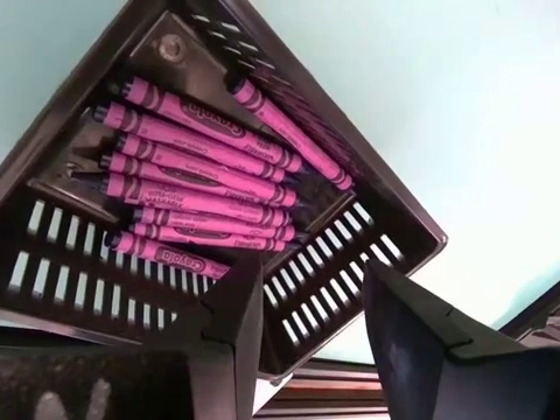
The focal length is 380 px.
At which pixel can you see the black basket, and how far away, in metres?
(67,281), 0.129 metres

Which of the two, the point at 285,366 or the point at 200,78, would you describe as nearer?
the point at 200,78

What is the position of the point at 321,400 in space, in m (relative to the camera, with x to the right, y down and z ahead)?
(0.034, 0.157, 0.313)

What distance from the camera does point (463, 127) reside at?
204mm

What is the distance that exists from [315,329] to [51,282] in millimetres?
118

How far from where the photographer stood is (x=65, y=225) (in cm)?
14.0

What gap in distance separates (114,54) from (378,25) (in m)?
0.108

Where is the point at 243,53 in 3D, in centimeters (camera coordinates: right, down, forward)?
(-1.1, -4.6, 11.1)

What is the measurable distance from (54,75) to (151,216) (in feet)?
0.200

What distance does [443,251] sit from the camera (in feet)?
0.893

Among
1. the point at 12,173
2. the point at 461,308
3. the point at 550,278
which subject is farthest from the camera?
the point at 550,278

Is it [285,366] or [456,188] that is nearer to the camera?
[285,366]

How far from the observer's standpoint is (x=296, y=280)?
201 mm

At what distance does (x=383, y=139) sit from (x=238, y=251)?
0.298 ft

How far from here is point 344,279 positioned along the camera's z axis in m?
0.189

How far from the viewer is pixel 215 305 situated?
3.02 inches

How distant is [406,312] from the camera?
74 millimetres

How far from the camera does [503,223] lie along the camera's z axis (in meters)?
0.279
